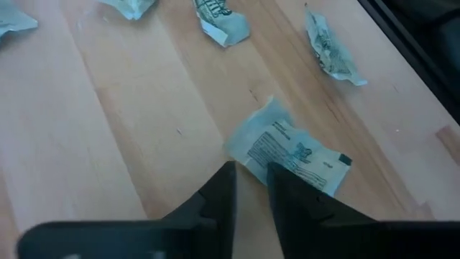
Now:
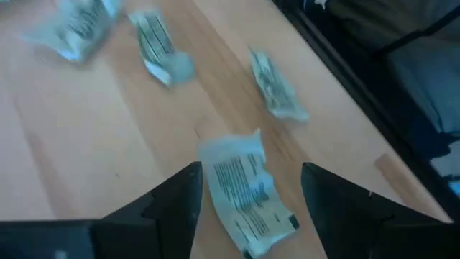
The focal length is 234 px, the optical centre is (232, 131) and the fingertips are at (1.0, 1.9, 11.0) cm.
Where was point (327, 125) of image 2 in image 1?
[384, 92]
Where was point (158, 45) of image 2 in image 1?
[215, 6]
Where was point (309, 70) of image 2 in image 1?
[365, 35]
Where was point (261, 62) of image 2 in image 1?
[319, 22]
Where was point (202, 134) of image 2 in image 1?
[258, 96]
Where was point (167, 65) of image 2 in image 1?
[223, 26]
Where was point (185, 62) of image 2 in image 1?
[240, 23]
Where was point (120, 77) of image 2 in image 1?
[177, 38]
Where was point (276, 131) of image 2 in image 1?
[330, 95]
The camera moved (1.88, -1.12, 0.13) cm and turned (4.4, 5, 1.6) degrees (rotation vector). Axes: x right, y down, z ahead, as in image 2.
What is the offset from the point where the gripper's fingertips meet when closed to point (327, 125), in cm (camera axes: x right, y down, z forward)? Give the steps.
Match in image 1: (384, 92)
Lens distortion: small
With the camera's turn undone = (384, 92) rotated by (-4.4, -5, -1.6) degrees = (354, 108)
Disparity in x = 354 - 327 = 27 px
Pixels from centre = 354 - 232 = 122 px
Depth = (focal length · move right - pixels from centre · move ahead) / disparity = (234 · 1.88 - 122 · 0.13) / 27 = (439.92 - 15.86) / 27 = 424.06 / 27 = 15.7 cm
Right of the camera = (x - centre x) · depth / focal length = (327 - 232) · 15.7 / 234 = 6.4 cm
Down from the camera = (y - centre y) · depth / focal length = (125 - 131) · 15.7 / 234 = -0.4 cm
Offset = (right, down, depth) - fingertips = (6.4, -0.4, 15.7) - (1.0, 1.9, 11.0) = (5.4, -2.3, 4.7) cm
Between the fingers? no
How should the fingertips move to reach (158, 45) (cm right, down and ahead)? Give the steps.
Match in image 1: (215, 6)
Lens distortion: small
With the camera's turn undone = (215, 6) rotated by (-4.4, -5, -1.6) degrees = (192, 28)
Disparity in x = 192 - 158 = 34 px
Pixels from centre = 192 - 232 = -40 px
Depth = (focal length · move right - pixels from centre · move ahead) / disparity = (234 · 1.88 - (-40) · 0.13) / 34 = (439.92 - (-5.2)) / 34 = 445.12 / 34 = 13.1 cm
Right of the camera = (x - centre x) · depth / focal length = (158 - 232) · 13.1 / 234 = -4.1 cm
Down from the camera = (y - centre y) · depth / focal length = (45 - 131) · 13.1 / 234 = -4.8 cm
Offset = (right, down, depth) - fingertips = (-4.1, -4.8, 13.1) - (1.0, 1.9, 11.0) = (-5.1, -6.7, 2.1) cm
Between the fingers? no
